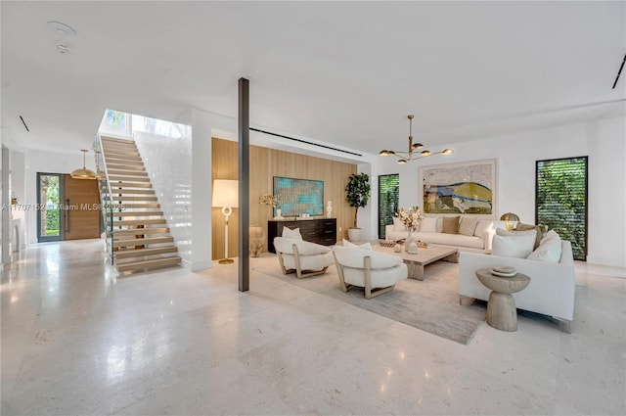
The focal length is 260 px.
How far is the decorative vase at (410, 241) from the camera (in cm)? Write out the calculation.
Endpoints: (410, 230), (410, 253)
Physical span ≈ 40.4 cm
Span in pixels = 253 - 230 = 23 px
Depth = focal length × physical span / span in pixels = 260 × 40.4 / 23 = 456.7 cm
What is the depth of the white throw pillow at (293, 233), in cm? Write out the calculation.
Endpoints: (282, 234), (302, 236)
Physical span ≈ 36.6 cm
Span in pixels = √((302 - 282)² + (236 - 234)²) = 20 px
Depth = focal length × physical span / span in pixels = 260 × 36.6 / 20 = 475.8 cm
